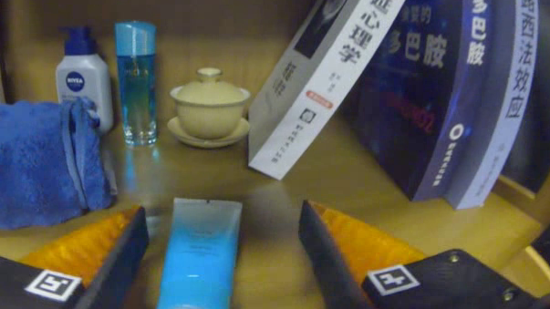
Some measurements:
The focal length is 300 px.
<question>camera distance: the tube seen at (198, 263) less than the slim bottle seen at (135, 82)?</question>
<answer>Yep.</answer>
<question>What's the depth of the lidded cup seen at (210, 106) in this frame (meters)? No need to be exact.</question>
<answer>About 0.26 meters.</answer>
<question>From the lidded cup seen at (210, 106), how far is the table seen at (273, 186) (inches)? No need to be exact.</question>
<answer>About 4 inches.</answer>
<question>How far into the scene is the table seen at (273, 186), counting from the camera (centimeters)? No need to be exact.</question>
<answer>About 25 centimeters.</answer>
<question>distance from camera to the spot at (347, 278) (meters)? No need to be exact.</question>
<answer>About 0.09 meters.</answer>
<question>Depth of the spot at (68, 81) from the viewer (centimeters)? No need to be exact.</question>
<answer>About 25 centimeters.</answer>
